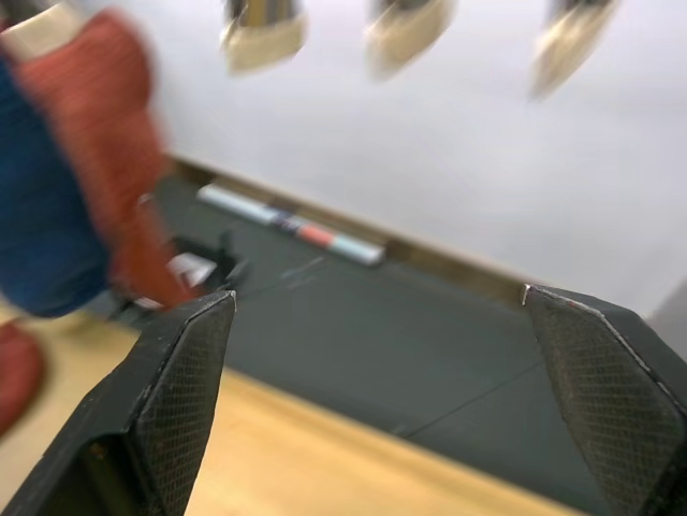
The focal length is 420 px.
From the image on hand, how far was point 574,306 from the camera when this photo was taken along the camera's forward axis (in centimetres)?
8.3

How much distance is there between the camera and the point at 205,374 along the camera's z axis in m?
0.083

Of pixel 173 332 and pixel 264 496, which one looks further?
pixel 264 496

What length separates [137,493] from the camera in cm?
6.2

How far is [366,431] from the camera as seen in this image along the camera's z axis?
0.234m

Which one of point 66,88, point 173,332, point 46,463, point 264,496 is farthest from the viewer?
point 264,496

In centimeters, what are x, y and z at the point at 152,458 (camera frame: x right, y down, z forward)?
(-2.8, 3.0, 6.2)

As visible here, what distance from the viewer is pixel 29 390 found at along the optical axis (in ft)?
0.783

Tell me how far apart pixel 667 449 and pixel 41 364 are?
0.298 m

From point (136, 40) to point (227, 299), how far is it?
0.120 m

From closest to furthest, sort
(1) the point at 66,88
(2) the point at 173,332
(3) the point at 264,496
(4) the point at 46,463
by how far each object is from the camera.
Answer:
(4) the point at 46,463
(2) the point at 173,332
(1) the point at 66,88
(3) the point at 264,496

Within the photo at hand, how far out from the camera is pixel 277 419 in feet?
0.774

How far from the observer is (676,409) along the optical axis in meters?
0.058

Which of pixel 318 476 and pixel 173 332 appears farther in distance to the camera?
pixel 318 476

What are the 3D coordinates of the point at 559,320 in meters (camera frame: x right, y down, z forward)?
(0.046, 0.014, 0.088)

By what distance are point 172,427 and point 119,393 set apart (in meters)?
0.011

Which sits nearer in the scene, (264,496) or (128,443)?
(128,443)

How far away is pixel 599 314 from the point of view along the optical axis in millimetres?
76

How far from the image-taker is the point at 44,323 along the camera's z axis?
0.893 ft

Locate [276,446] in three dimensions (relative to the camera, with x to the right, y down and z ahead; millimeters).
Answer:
(-35, 104, 227)

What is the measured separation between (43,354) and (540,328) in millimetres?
286

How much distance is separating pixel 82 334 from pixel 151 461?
9.84 inches
